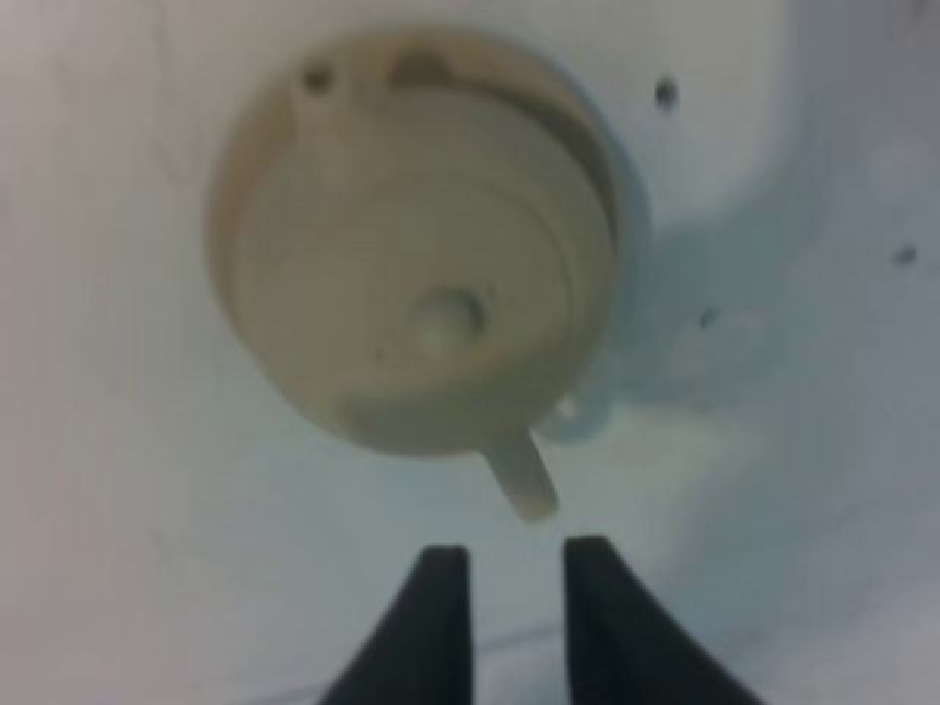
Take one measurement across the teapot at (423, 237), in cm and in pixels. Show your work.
Physical span ≈ 11.0 cm
Opposite edges: (347, 439), (501, 36)
Apparent span = √((501 − 347)² + (439 − 36)²) = 431 px
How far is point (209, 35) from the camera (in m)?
0.224
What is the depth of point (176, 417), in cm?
25.9
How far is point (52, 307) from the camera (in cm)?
24.2
